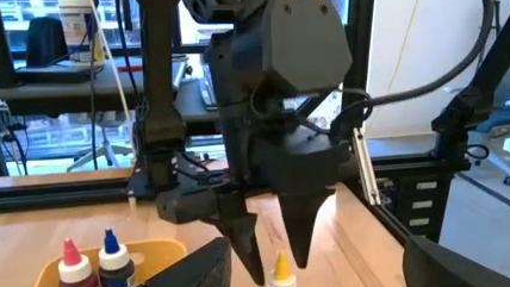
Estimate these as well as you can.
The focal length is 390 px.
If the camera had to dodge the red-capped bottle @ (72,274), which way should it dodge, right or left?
right
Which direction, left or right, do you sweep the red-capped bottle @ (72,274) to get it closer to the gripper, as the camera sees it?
right
